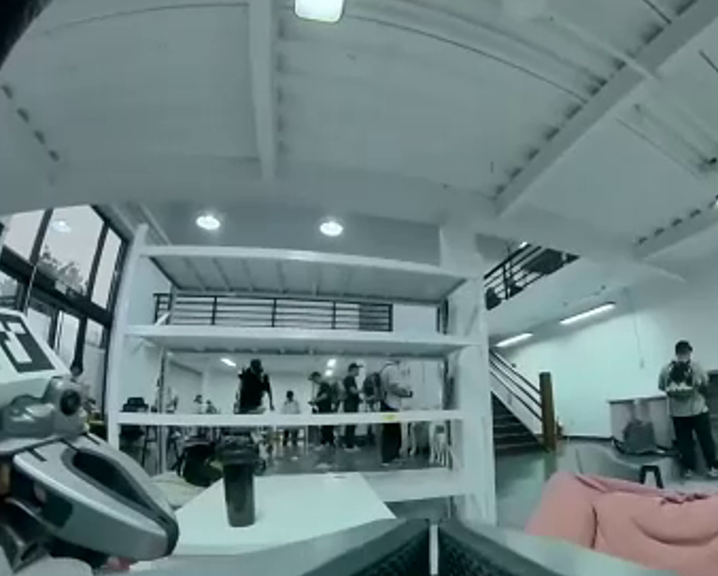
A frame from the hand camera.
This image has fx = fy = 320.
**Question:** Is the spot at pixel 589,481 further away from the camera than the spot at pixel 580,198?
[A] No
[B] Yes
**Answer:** A

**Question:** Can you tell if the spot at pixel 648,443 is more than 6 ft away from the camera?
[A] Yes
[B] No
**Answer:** A

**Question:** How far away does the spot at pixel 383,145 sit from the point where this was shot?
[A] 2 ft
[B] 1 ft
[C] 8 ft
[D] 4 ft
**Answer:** C

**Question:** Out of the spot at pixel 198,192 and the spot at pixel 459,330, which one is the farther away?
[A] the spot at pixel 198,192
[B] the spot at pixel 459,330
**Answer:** A

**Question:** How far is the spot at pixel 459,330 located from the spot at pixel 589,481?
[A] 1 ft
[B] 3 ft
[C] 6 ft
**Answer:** C

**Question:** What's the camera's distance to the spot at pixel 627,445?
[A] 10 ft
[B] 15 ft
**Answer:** A

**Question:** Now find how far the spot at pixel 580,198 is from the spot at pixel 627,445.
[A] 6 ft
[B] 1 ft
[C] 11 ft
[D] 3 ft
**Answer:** C

